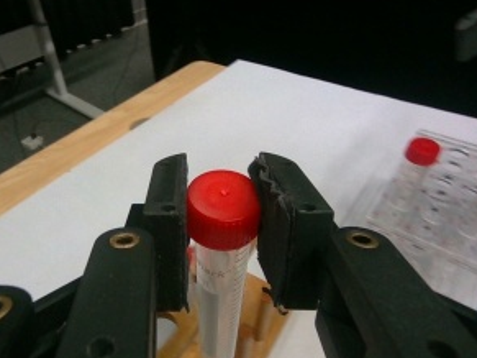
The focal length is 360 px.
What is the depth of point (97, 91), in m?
1.944
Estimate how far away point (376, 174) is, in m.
0.417
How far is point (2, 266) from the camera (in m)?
0.344
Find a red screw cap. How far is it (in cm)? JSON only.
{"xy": [223, 207], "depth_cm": 8.5}
